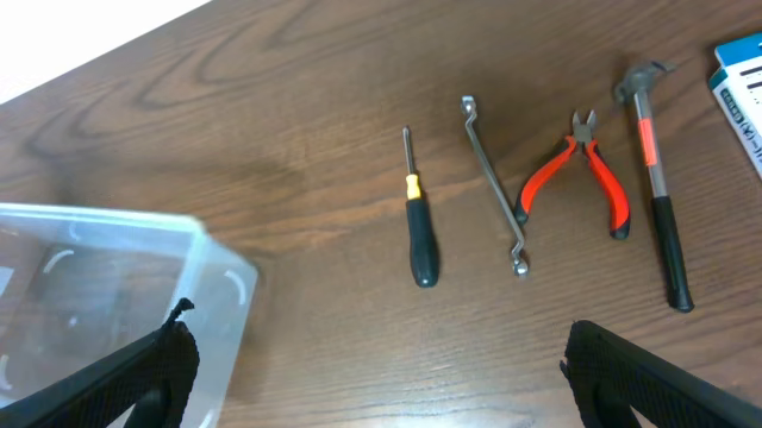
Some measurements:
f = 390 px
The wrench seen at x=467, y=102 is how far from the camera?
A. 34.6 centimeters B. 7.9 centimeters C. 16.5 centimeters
A

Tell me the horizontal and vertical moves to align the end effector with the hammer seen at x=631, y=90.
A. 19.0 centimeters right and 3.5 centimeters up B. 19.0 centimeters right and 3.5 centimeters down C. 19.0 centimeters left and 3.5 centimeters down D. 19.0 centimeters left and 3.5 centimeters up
A

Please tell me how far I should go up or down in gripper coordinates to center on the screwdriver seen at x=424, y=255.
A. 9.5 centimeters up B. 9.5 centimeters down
B

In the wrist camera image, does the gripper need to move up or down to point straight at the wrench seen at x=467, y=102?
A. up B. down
A

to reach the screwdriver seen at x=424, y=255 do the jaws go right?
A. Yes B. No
A

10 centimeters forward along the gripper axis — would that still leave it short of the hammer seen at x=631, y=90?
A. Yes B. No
A

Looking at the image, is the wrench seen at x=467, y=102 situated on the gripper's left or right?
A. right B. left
A

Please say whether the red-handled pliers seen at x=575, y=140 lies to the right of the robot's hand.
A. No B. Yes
B

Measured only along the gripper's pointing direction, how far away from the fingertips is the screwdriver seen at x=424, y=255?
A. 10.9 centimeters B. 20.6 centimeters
B

